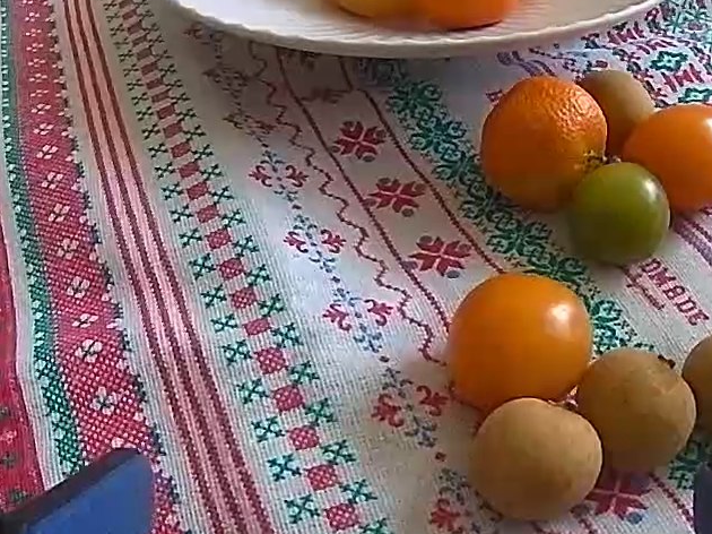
<question>Scanning the photo from its right edge to its left, does the centre come after or before the green tomato @ column 616, row 210?
1) before
2) after</question>
<answer>2) after</answer>
<question>If this photo were flipped upside down, would the green tomato @ column 616, row 210 appear below the orange tomato @ column 521, row 333?
1) yes
2) no</question>
<answer>1) yes</answer>
<question>If the robot must leave behind whichever item appears nearer the bottom of the photo, which of the orange tomato @ column 521, row 333 or the green tomato @ column 616, row 210 does it take?
1) the green tomato
2) the orange tomato</question>
<answer>1) the green tomato</answer>
